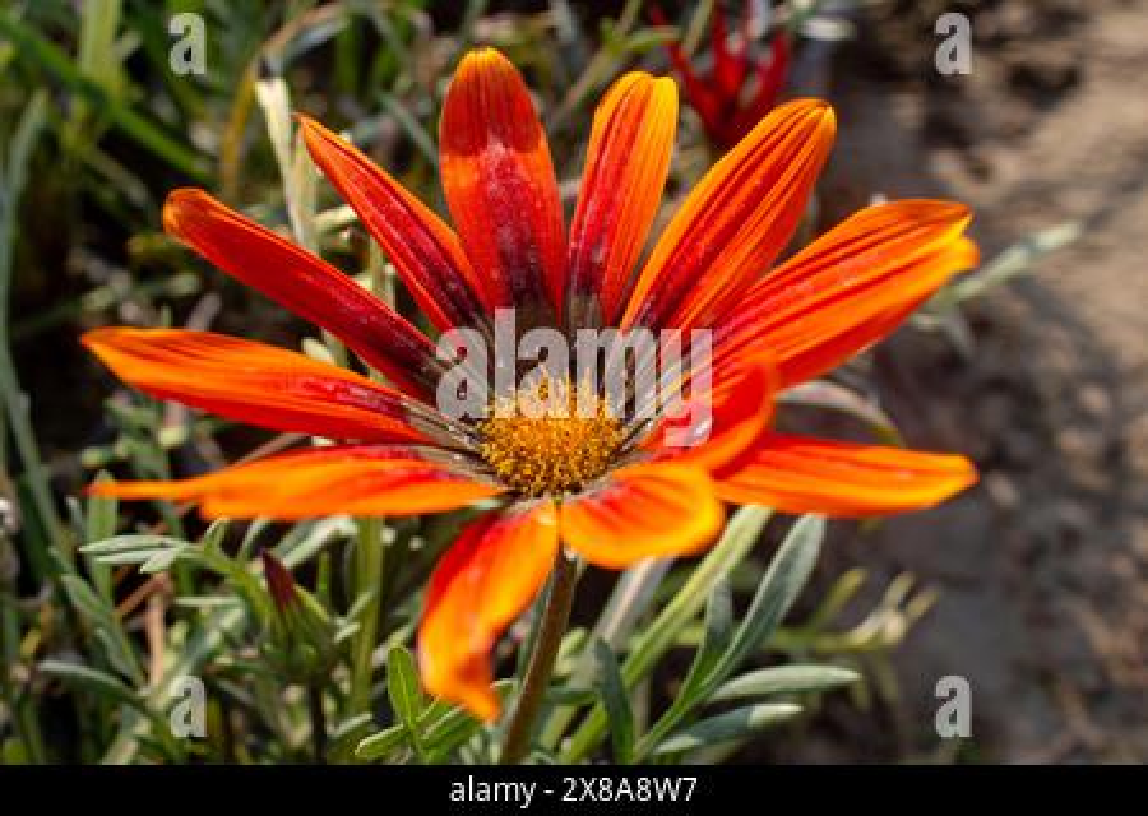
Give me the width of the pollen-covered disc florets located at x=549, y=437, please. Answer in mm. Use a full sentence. The estimated width of the pollen-covered disc florets located at x=549, y=437 is 13 millimeters.
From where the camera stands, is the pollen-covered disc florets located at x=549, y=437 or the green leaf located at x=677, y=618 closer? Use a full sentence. Of the pollen-covered disc florets located at x=549, y=437 and the green leaf located at x=677, y=618, the shallower in depth is the pollen-covered disc florets.
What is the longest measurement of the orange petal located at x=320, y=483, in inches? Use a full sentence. Measured end to end, the orange petal located at x=320, y=483 is approximately 1.3 inches.
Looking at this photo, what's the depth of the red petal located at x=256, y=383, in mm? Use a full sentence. From where the picture was taken, the red petal located at x=256, y=383 is about 232 millimeters away.
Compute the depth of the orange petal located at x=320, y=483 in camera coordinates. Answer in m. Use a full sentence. Along the camera's viewing axis, the orange petal located at x=320, y=483 is 0.217 meters out.
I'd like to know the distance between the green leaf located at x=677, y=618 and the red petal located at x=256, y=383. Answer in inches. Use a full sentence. The red petal located at x=256, y=383 lies at a distance from the green leaf located at x=677, y=618 of about 3.2 inches.
